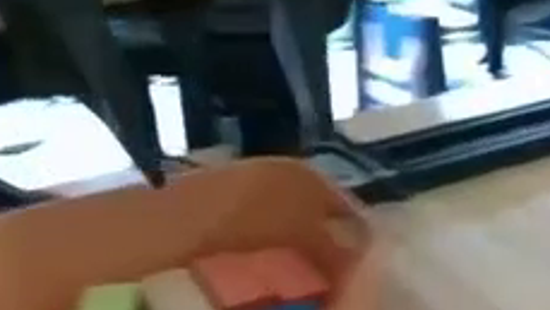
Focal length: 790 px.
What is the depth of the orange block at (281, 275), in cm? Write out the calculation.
True size ≈ 3.5 cm
Edge pixels: (260, 275), (320, 275)
Size in pixels = 320 - 260 = 60 px
Distance from the camera = focal length × true size / size in pixels = 790 × 3.5 / 60 = 46.1 cm
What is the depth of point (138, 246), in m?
0.466
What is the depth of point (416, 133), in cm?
68.0
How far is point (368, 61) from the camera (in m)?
2.852
